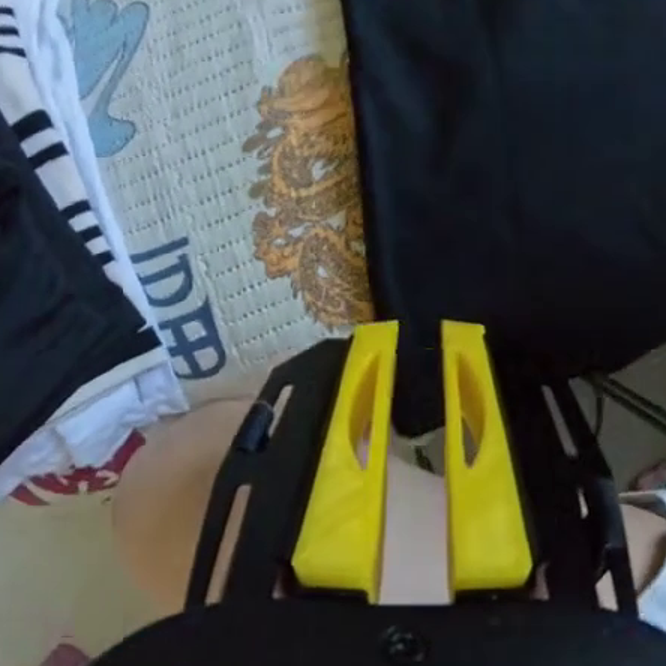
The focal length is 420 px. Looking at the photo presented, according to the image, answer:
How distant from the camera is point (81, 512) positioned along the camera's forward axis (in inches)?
12.49

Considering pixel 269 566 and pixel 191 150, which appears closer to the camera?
pixel 269 566

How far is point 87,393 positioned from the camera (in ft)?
0.80

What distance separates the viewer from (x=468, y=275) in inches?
9.78

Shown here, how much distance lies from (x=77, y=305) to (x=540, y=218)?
0.29 m

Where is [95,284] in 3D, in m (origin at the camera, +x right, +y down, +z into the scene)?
(-0.146, -0.028, 0.238)

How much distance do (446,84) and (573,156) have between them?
0.311 feet

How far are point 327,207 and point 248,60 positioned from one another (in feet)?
0.36

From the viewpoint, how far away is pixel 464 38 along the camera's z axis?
0.22 metres

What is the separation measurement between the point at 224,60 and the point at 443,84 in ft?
0.46

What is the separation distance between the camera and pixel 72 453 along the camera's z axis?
0.26 metres

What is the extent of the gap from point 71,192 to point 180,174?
0.237ft

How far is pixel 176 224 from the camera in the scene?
0.26 metres

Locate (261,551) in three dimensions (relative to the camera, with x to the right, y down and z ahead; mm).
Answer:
(-13, 37, 67)

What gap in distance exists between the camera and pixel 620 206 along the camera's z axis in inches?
8.99

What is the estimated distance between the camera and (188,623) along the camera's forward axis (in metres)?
0.05

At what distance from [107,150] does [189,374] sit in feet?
0.52

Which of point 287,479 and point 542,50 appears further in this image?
point 542,50

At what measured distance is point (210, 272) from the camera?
0.26 metres

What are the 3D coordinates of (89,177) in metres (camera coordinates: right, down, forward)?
(-0.165, -0.098, 0.248)
